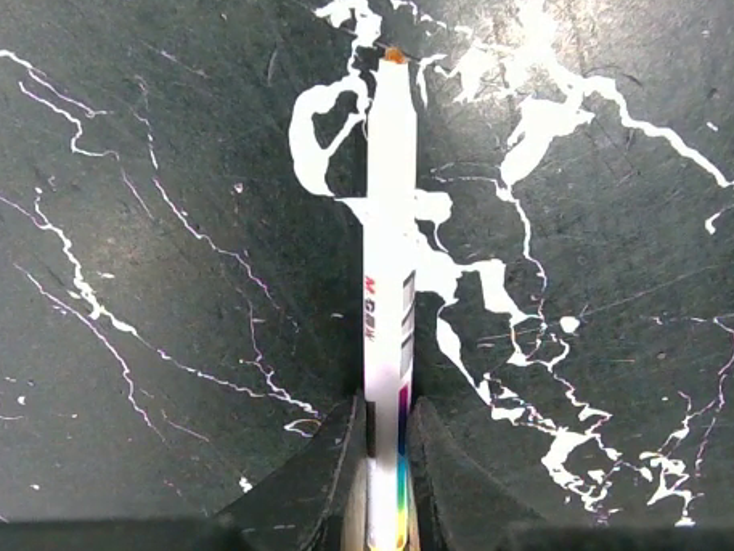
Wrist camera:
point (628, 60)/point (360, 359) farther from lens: point (360, 359)
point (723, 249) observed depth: 12.9 centimetres
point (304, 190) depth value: 11.9 centimetres
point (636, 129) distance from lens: 11.5 centimetres
